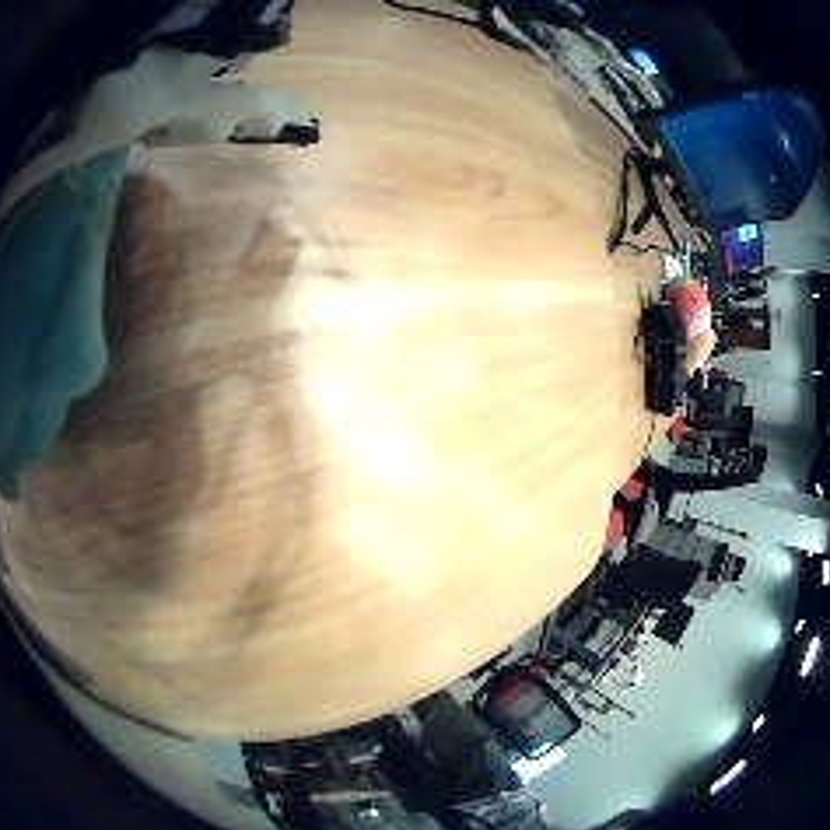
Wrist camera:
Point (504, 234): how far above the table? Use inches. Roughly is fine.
About 0 inches.

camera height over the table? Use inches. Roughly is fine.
About 4 inches.

